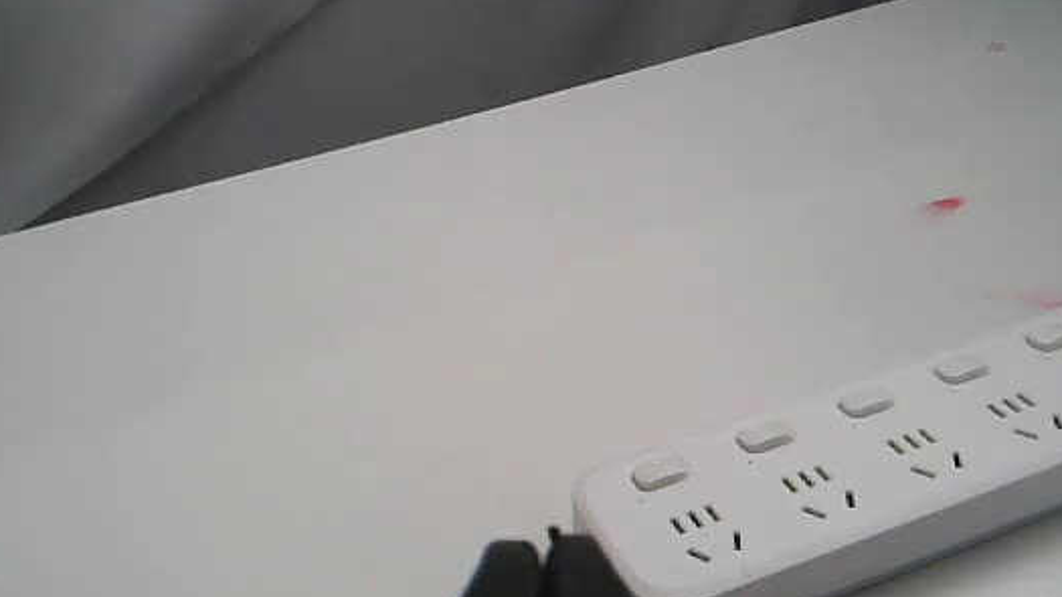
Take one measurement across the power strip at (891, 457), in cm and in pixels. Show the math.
Actual span ≈ 6.9 cm
Edges: (864, 381), (927, 559)
Span in pixels = √((927 - 864)² + (559 - 381)²) = 189 px
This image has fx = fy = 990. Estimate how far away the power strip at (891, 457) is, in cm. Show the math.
Distance from the camera = focal length × actual span / span in pixels = 990 × 6.9 / 189 = 36.1 cm
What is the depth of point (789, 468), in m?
0.333
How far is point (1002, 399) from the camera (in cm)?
35.3
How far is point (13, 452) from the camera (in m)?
0.432
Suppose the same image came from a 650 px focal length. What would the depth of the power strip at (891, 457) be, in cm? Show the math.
Distance from the camera = focal length × actual span / span in pixels = 650 × 6.9 / 189 = 23.7 cm
